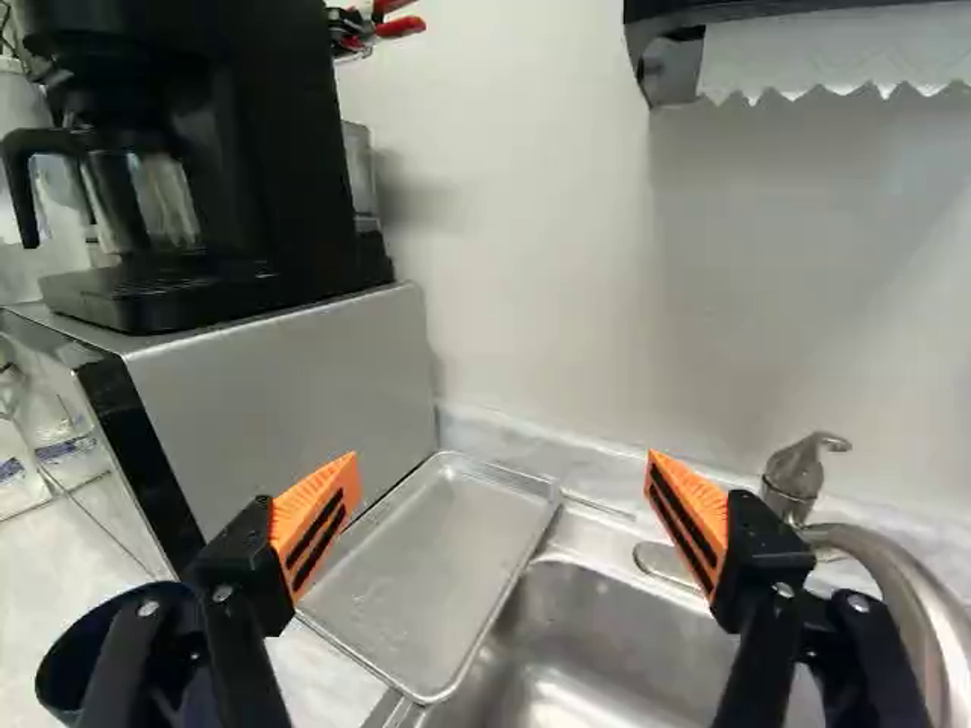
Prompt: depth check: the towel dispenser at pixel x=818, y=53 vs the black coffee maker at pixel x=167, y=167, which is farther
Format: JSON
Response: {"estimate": "black coffee maker"}

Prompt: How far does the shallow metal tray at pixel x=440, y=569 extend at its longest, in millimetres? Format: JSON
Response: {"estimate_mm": 324}

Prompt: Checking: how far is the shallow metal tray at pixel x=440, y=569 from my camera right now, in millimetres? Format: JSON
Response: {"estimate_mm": 469}

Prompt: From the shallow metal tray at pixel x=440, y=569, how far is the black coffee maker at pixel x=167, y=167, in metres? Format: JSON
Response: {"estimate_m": 0.561}

